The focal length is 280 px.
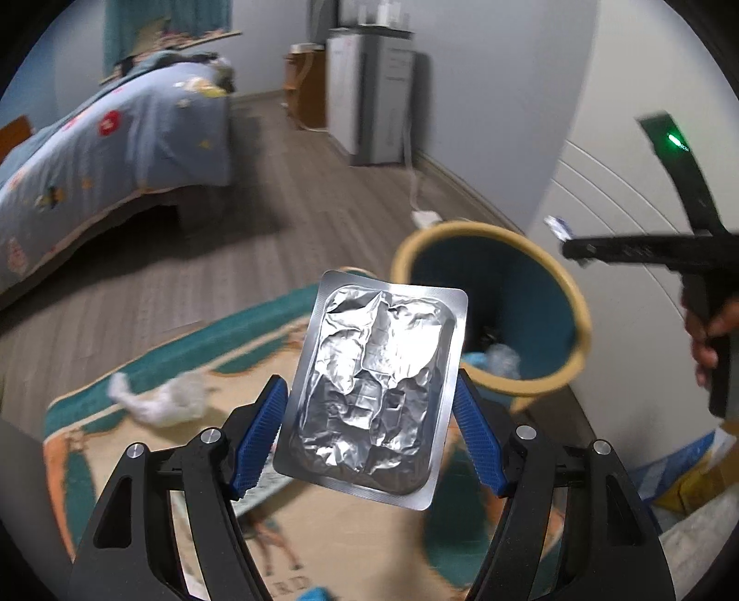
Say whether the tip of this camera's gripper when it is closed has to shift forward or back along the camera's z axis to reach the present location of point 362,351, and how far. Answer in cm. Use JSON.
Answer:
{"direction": "back", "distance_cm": 2.3}

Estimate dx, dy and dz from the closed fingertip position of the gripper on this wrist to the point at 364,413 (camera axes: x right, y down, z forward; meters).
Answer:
(-0.002, 0.005, -0.031)

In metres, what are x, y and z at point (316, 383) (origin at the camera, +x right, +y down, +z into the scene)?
(-0.021, 0.031, 0.109)

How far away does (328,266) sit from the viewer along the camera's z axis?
67.0 cm

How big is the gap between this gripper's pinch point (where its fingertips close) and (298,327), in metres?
0.153

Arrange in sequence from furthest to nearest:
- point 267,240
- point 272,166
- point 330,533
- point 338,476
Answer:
point 272,166 → point 267,240 → point 330,533 → point 338,476

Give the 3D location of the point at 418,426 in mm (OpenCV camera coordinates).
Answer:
(17, 43, 95)

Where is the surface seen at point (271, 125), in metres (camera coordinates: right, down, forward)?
(-0.624, -1.136, 1.465)

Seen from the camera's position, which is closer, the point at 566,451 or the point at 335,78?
the point at 566,451

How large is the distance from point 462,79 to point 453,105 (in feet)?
0.351

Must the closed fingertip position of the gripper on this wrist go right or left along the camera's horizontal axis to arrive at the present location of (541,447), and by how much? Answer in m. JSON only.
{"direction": "right", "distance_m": 0.047}

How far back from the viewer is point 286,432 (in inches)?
4.16

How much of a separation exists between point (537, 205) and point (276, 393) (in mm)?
770

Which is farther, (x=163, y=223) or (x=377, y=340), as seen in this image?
(x=163, y=223)

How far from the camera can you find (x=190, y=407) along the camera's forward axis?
200mm

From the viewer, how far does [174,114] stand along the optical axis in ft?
1.464

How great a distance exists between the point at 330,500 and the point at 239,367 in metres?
0.143

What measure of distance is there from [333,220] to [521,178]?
0.549 m

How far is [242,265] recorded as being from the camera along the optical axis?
0.657m

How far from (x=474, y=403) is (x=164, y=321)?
0.683 m

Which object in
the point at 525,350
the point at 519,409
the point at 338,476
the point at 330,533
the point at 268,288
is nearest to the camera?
the point at 338,476

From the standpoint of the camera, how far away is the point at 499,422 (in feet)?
0.247

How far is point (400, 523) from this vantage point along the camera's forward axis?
172 millimetres

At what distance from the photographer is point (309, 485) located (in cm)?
19.1

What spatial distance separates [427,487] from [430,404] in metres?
0.033

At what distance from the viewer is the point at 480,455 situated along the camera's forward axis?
75mm

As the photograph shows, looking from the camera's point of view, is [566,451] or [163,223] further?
[163,223]
